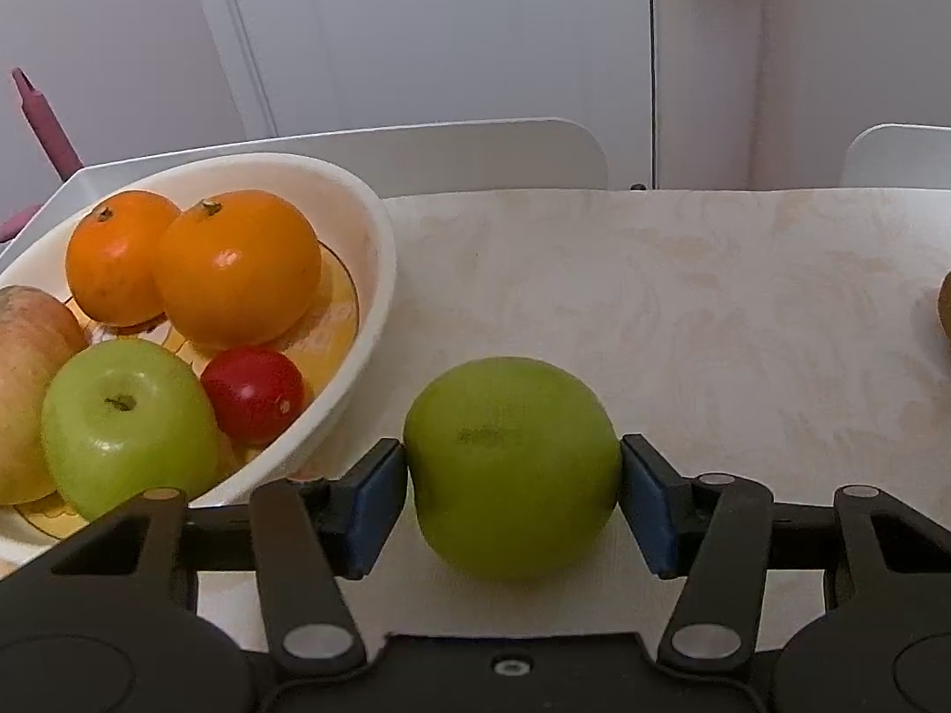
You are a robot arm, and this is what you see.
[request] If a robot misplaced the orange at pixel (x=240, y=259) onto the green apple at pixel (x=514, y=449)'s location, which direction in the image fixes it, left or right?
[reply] left
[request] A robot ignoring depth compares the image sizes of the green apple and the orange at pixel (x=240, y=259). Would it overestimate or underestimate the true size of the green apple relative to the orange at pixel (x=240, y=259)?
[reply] overestimate
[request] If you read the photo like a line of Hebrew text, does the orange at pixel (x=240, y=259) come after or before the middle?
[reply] after
